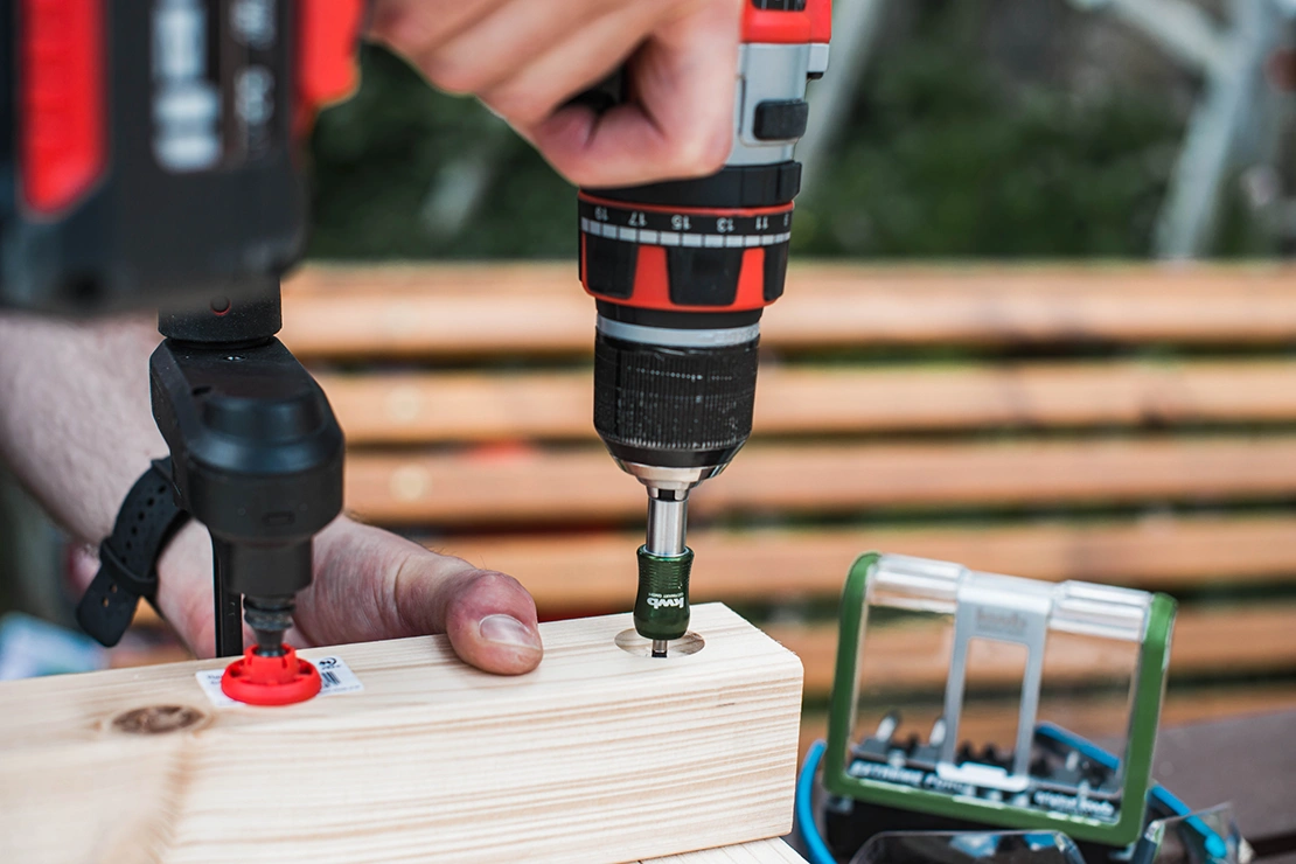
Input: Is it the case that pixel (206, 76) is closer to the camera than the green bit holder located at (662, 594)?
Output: yep
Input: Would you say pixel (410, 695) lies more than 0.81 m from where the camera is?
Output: nope
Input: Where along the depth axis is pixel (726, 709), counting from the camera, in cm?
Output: about 55.8 cm
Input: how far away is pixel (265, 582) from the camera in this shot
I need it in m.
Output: about 0.486 m
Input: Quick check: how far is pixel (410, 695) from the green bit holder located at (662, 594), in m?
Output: about 0.075 m
